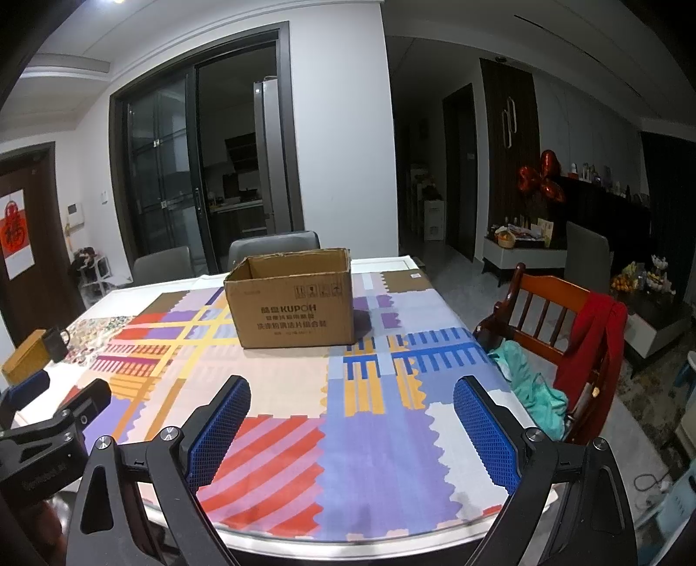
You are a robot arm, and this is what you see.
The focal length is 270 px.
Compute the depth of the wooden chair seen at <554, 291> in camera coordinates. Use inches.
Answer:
It's 21.9 inches away.
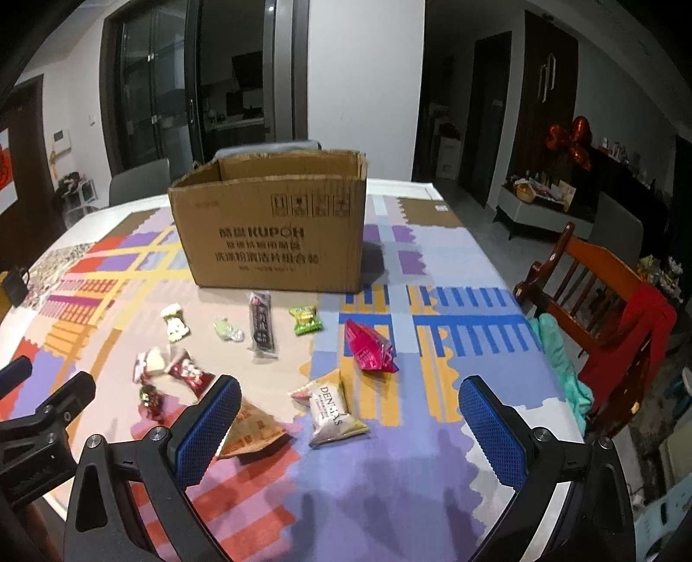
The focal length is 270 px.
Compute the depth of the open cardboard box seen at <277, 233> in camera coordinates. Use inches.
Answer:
It's 11.0 inches away.
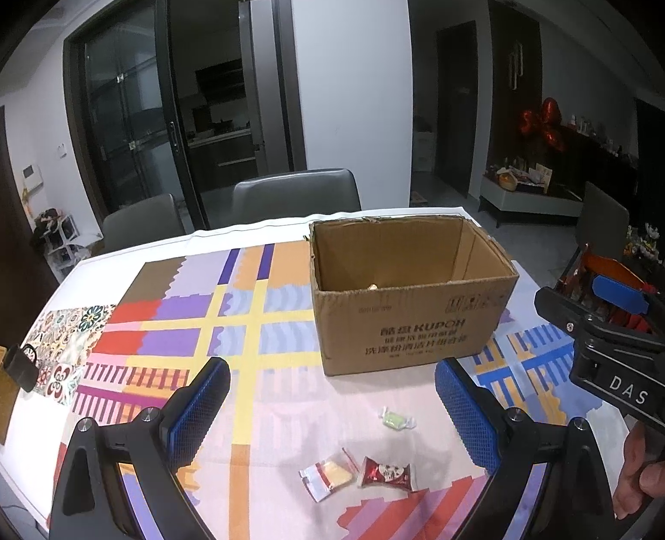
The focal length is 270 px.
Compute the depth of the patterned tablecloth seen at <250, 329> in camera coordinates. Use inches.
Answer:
It's 16.0 inches away.
